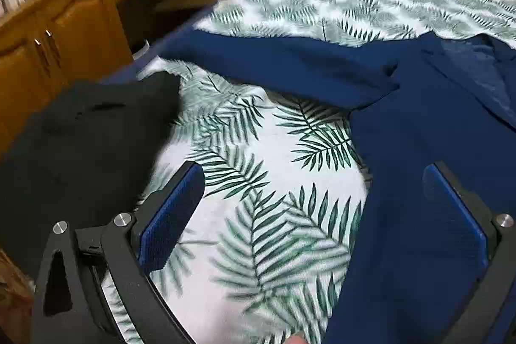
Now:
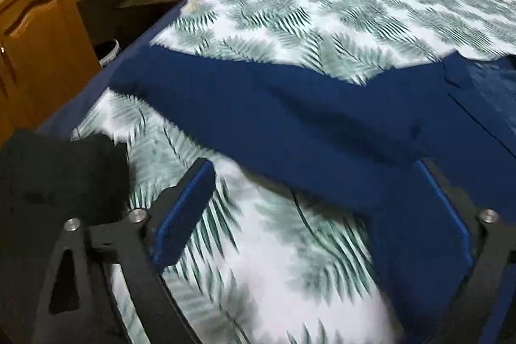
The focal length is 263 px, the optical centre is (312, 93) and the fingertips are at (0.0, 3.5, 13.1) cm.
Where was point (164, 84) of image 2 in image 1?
[208, 51]
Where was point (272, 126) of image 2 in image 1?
[288, 67]
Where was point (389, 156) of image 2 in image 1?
[373, 84]
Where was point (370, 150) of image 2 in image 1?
[356, 78]
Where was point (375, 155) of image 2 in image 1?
[363, 83]
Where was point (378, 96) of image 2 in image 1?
[367, 54]
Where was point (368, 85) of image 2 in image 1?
[359, 47]
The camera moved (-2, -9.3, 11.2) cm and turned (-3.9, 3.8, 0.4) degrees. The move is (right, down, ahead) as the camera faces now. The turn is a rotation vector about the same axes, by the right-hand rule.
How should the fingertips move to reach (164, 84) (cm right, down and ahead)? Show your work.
Match in image 1: (208, 51)
Lens distortion: too large to triangulate
Depth by eye ≈ 30.2 cm
Right of the camera ≈ -19.2 cm
Down from the camera ≈ -1.2 cm
From the fingertips = (right, down, depth) − fingertips = (-19.2, -1.2, 30.2) − (0.0, 3.5, 13.1) = (-19.2, -4.7, 17.1) cm
Between the fingers? no
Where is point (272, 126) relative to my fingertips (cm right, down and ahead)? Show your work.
Match in image 1: (288, 67)
Lens distortion: small
With the camera's turn undone = (288, 67) rotated by (3.9, -3.8, -0.4) degrees = (270, 49)
Parallax in y = 49 − 126 = -77 px
Pixels from centre = 49 − 93 = -44 px
Depth = (focal length × move down − pixels from centre × move ahead) ÷ parallax = (263 × (-9.3) − (-44) × 11.2) ÷ (-77) = (-2445.9 − (-492.8)) ÷ (-77) = -1953.1 ÷ (-77) = 25.4 cm
Right of the camera = (x − centre x) × depth ÷ focal length = (272 − 312) × 25.4 ÷ 263 = -3.9 cm
Down from the camera = (y − centre y) × depth ÷ focal length = (126 − 93) × 25.4 ÷ 263 = 3.2 cm
From the fingertips = (right, down, depth) − fingertips = (-3.9, 3.2, 25.4) − (0.0, 3.5, 13.1) = (-3.9, -0.3, 12.3) cm
Between the fingers? no
